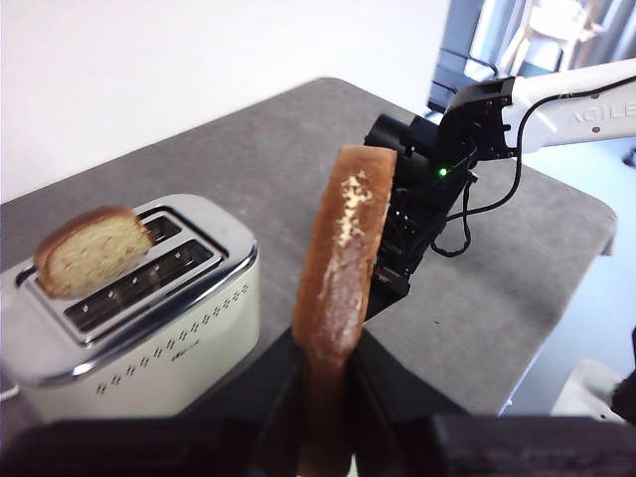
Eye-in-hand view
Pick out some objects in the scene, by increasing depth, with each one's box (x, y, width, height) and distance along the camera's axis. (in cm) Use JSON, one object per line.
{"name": "white toaster", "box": [1, 195, 258, 226], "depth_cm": 40.4}
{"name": "toasted bread slice", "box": [34, 206, 119, 92], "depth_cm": 43.8}

